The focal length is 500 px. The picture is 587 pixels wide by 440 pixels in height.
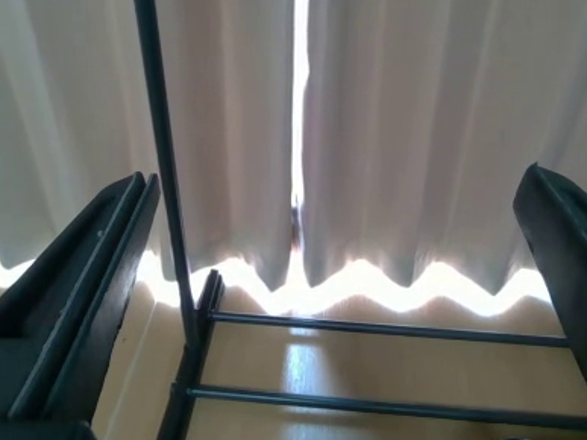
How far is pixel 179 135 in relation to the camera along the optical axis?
846 millimetres

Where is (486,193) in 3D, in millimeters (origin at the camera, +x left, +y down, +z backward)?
(-337, -48, -871)

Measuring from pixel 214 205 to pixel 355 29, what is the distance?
0.430 meters

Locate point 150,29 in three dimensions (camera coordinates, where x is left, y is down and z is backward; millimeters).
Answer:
(157, -210, -542)

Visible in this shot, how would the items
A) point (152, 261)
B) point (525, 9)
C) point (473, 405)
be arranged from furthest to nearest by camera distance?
1. point (152, 261)
2. point (473, 405)
3. point (525, 9)

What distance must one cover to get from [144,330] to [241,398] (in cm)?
25.4

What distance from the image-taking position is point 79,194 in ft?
3.086

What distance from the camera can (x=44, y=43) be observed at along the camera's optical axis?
2.437 ft

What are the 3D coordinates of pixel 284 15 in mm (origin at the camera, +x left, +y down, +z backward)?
(13, -285, -687)

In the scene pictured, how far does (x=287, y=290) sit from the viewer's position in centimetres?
102.5

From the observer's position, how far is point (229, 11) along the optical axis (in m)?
0.733

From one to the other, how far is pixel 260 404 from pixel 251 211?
1.125 feet

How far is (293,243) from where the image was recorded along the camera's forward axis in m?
0.983

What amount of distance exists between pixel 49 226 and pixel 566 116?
99.2 centimetres

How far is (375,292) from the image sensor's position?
1.019 metres

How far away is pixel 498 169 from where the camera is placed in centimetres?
83.4

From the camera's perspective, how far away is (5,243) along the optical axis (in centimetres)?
103.3

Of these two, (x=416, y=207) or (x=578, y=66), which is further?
(x=416, y=207)

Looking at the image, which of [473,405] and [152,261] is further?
[152,261]

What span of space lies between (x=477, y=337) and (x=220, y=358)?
47.8 cm

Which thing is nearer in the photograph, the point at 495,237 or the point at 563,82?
the point at 563,82

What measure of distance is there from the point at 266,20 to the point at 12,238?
70.9 cm

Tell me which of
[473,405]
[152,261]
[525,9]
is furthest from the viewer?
[152,261]
